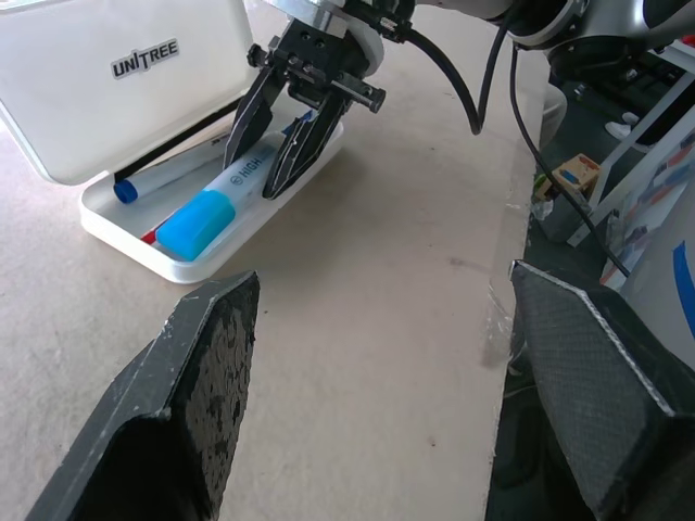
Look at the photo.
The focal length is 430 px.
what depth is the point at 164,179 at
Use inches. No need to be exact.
10 in
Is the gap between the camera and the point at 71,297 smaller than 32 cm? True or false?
true
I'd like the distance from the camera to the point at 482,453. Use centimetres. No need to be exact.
20 cm
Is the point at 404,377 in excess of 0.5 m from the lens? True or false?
false
